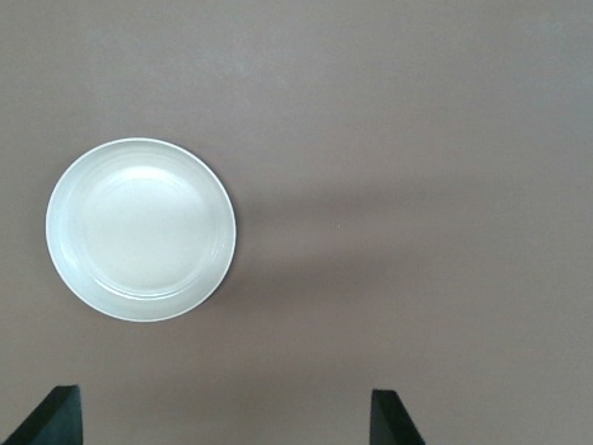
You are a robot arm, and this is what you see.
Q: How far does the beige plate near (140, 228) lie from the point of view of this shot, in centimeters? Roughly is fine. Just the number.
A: 53
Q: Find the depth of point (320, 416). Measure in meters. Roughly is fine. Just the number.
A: 0.58
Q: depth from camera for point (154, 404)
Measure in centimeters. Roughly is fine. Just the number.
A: 57
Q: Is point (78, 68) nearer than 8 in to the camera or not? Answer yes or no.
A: no
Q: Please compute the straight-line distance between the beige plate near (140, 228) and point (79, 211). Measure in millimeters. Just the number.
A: 67
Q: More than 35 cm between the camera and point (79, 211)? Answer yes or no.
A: yes
